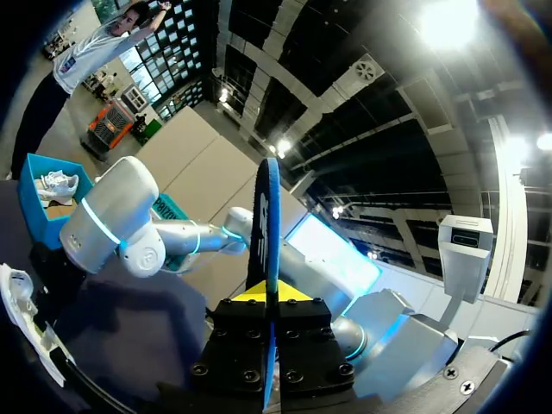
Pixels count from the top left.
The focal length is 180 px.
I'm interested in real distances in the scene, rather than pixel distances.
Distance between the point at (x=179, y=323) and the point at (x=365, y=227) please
Roughly 7.60 metres
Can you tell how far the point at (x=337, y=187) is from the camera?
Roughly 6.63 metres
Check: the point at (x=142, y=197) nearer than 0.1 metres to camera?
No
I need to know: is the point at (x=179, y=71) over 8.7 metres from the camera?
No
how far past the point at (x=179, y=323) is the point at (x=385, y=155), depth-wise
Roughly 3.51 metres
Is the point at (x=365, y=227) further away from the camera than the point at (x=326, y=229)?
Yes
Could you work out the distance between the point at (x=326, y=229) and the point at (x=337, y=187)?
Roughly 5.15 metres
